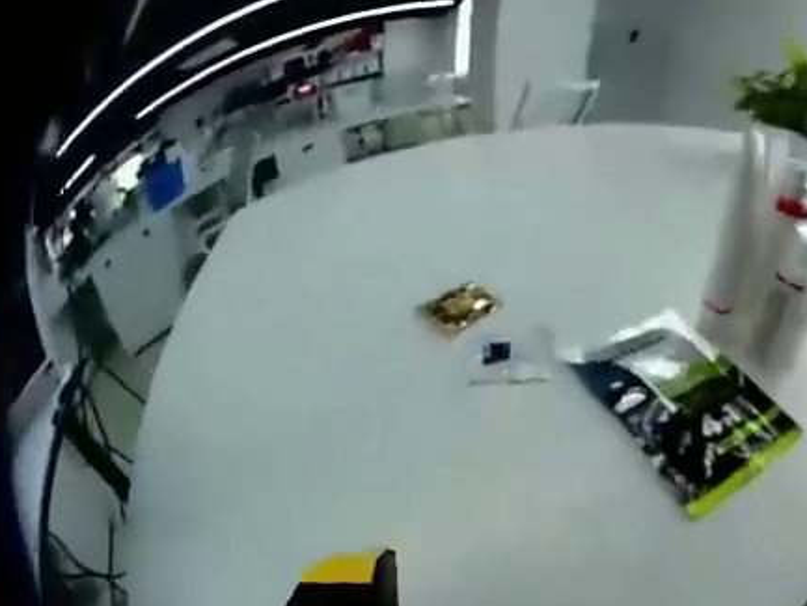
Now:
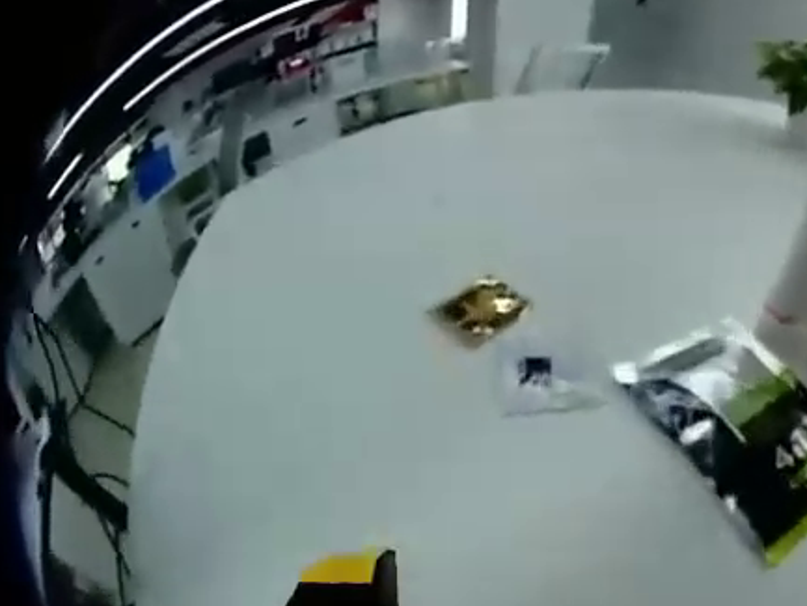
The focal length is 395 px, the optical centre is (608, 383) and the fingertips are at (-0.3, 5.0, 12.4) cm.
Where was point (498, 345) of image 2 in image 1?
[469, 336]
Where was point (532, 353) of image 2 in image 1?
[496, 340]
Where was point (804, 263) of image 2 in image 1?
[731, 258]
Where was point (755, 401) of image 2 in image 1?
[689, 379]
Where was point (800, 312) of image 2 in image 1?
[734, 303]
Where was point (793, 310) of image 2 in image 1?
[727, 302]
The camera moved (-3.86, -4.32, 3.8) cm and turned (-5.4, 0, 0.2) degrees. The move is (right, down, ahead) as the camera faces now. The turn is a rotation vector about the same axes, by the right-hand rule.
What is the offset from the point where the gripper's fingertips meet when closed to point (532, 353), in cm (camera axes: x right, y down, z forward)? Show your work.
Match in image 1: (496, 340)
Lens distortion: small
Without the rotation = (496, 340) rotated by (5.4, 0, -0.2) degrees = (494, 302)
Disparity in y = 302 - 353 = -51 px
Pixels from centre = 302 - 383 = -81 px
Depth = (focal length · move down - pixels from centre · move ahead) / disparity = (395 · (-4.32) - (-81) · 3.8) / (-51) = (-1706.4 - (-307.8)) / (-51) = -1398.6 / (-51) = 27.4 cm
Right of the camera = (x - centre x) · depth / focal length = (532 - 608) · 27.4 / 395 = -5.3 cm
Down from the camera = (y - centre y) · depth / focal length = (353 - 383) · 27.4 / 395 = -2.1 cm
From the fingertips = (right, down, depth) - fingertips = (-5.3, -2.1, 27.4) - (-0.3, 5.0, 12.4) = (-5.0, -7.1, 15.0) cm
Would the fingertips close on that exact spot? no
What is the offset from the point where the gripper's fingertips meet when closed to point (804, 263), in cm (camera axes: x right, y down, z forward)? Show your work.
Match in image 1: (731, 258)
Lens distortion: too large to triangulate
Estimated depth ≈ 23.3 cm
Right of the camera ≈ 13.2 cm
Down from the camera ≈ -8.0 cm
From the fingertips = (right, down, depth) - fingertips = (13.2, -8.0, 23.3) - (-0.3, 5.0, 12.4) = (13.5, -13.0, 10.9) cm
Would the fingertips close on that exact spot? no
